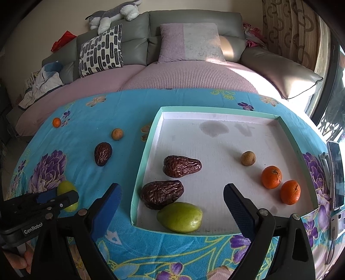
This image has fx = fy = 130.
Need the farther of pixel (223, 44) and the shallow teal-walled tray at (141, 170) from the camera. Pixel (223, 44).
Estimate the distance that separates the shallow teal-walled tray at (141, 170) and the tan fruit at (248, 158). 6.5 inches.
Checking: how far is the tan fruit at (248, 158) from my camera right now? 7.3 inches.
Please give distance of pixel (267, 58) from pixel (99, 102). 36.4 inches.
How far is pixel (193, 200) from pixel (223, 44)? 38.9 inches.
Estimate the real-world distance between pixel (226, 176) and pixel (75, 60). 60.6 inches.
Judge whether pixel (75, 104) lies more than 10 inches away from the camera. Yes.
